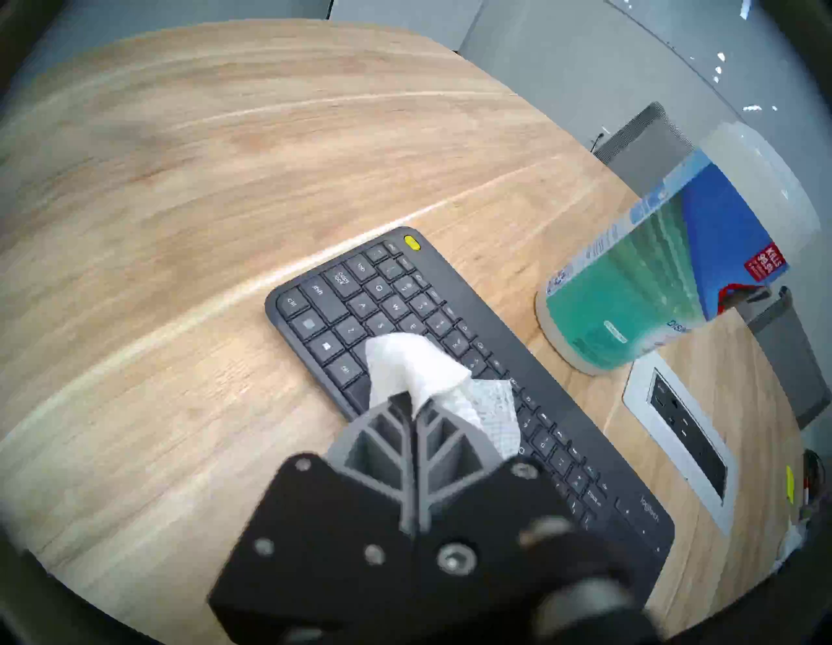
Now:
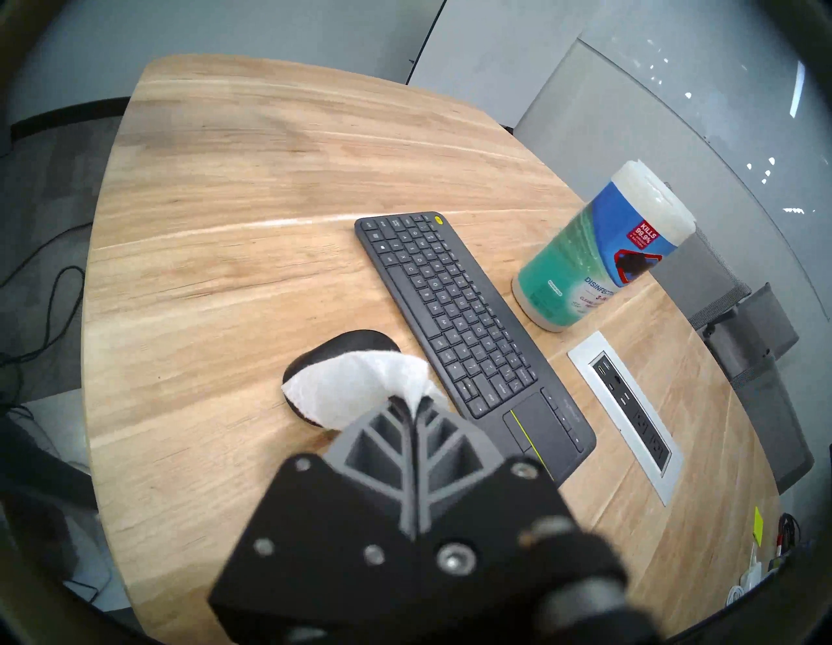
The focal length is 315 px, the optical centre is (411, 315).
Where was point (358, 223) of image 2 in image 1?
[272, 301]
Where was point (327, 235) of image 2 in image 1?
[221, 347]
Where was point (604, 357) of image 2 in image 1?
[657, 377]
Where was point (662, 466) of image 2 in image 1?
[722, 491]
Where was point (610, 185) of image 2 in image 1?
[712, 170]
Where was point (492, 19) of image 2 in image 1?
out of view
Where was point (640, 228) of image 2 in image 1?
[765, 254]
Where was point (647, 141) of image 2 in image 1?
[608, 51]
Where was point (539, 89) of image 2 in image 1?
[480, 5]
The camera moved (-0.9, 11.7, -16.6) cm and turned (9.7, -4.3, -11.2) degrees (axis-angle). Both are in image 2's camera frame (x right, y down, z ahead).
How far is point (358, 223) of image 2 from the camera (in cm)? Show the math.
Match in image 1: (272, 301)
Lens distortion: small
Without the rotation = (272, 301) rotated by (-9.7, 4.3, 11.2) degrees = (299, 330)
Parallax in y = 330 - 223 = 107 px
Pixels from centre = 330 - 315 = 15 px
Depth = (focal length * move down - pixels from centre * move ahead) / parallax = (315 * 11.7 - 15 * (-16.6)) / 107 = (3685.5 - (-249)) / 107 = 3934.5 / 107 = 36.8 cm
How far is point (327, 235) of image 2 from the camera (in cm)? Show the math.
Match in image 1: (221, 347)
Lens distortion: too large to triangulate
Estimated depth ~ 34.7 cm
